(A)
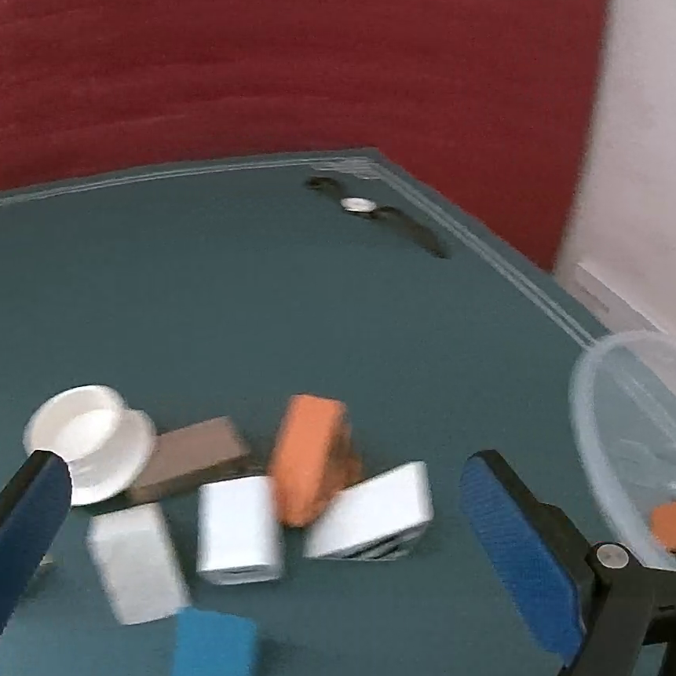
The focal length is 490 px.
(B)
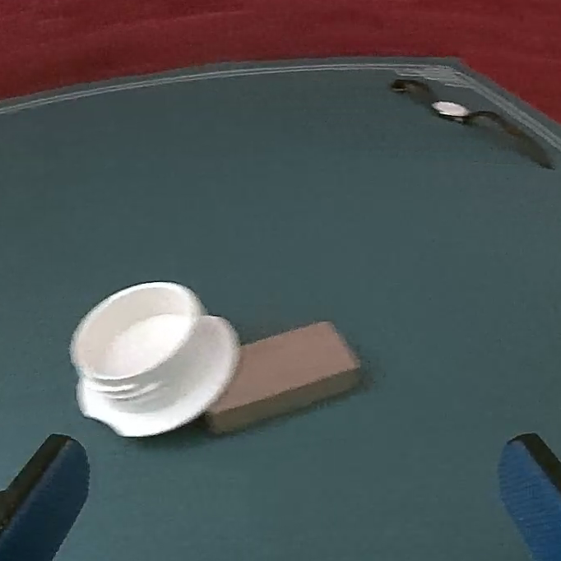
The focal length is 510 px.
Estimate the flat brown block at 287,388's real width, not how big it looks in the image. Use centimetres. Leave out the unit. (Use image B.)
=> 3.1
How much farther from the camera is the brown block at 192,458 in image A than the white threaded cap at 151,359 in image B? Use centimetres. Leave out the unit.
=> 4.9
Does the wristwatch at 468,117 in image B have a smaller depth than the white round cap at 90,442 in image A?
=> no
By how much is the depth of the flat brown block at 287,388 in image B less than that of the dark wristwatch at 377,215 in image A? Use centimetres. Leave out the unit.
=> 27.9
